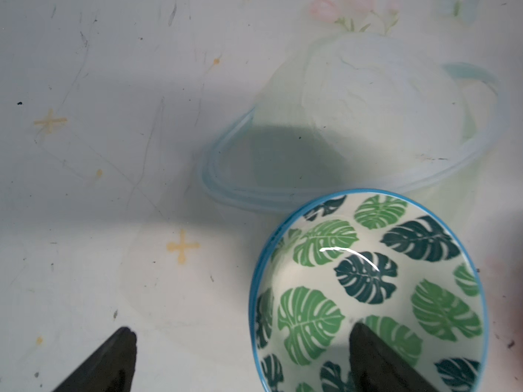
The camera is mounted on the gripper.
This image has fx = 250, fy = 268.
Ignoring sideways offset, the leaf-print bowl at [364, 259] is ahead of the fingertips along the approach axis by 6.9 centimetres.
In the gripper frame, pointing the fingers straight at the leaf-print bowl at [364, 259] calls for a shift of 8.4 centimetres right and 3.4 centimetres down.
